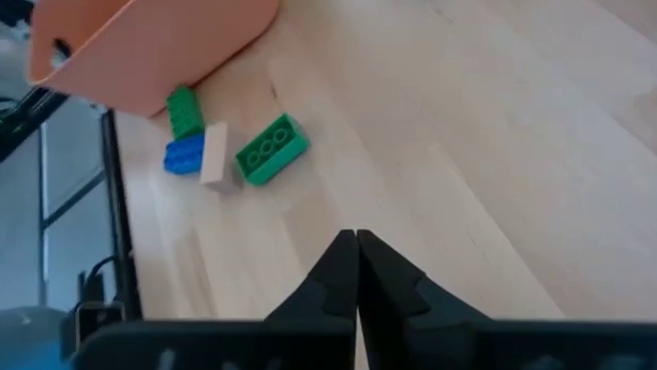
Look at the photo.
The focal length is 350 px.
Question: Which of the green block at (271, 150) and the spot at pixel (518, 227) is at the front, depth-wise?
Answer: the spot at pixel (518, 227)

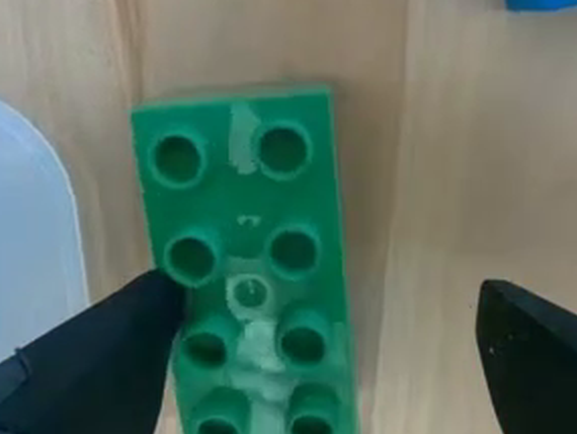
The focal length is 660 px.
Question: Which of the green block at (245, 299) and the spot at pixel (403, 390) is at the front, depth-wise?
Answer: the green block at (245, 299)

